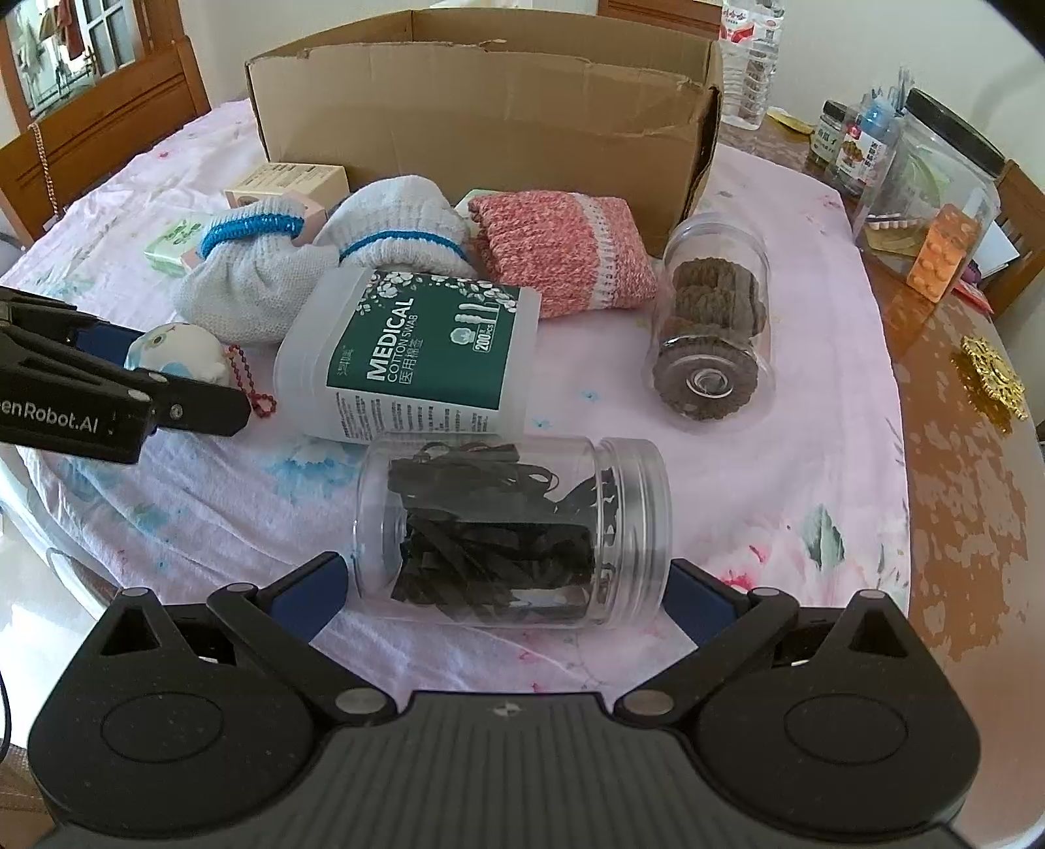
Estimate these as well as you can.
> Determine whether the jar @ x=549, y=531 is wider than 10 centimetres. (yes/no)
no
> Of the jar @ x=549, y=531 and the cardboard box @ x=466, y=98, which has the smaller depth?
the jar
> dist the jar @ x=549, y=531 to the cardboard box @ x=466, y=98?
21.7 centimetres
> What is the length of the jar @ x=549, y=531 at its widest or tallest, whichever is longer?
7.8 centimetres
